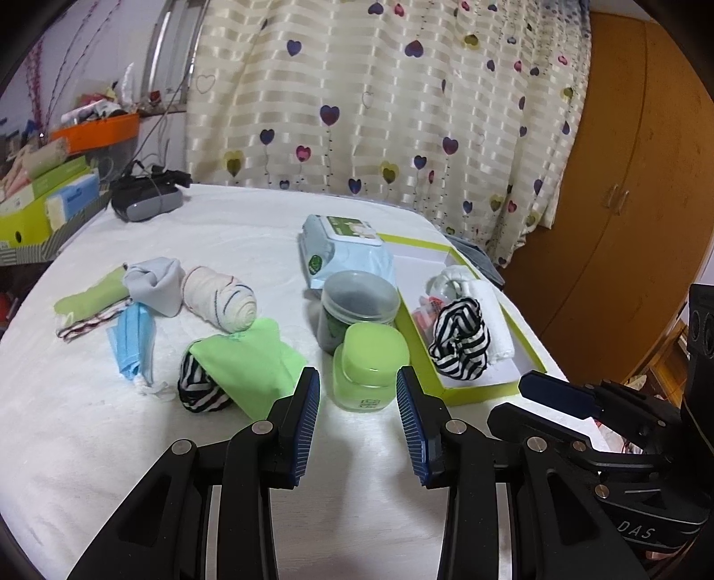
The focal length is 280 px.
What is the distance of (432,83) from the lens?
590mm

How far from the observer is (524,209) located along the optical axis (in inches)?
34.51

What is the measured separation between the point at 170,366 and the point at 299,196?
18.52 inches

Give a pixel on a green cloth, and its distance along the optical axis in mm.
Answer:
[250,357], 190 mm

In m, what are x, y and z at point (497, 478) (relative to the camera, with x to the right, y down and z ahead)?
(0.042, 0.053, 0.062)

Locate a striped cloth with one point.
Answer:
[201,388]

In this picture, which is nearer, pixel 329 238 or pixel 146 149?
pixel 329 238

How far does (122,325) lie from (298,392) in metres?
0.191

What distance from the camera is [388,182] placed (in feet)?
2.698

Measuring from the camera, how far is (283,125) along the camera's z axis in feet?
1.988

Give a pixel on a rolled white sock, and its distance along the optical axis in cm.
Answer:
[223, 299], 21.9 cm

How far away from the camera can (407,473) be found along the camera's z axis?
0.572 feet

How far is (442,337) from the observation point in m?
0.270

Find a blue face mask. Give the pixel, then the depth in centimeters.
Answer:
(132,344), 16.0 centimeters

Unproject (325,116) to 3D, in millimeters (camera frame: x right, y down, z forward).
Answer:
(-90, -535, 655)

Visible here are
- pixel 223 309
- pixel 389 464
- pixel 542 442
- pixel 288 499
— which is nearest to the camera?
pixel 542 442

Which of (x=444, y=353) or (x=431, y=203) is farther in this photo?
(x=431, y=203)

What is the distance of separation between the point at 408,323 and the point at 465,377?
81 millimetres

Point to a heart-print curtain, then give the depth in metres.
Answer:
[402, 112], 0.666 metres

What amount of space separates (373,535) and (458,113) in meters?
1.038

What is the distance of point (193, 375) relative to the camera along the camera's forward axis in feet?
0.561

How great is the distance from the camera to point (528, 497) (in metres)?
0.047

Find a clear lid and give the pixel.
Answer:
(357,308)
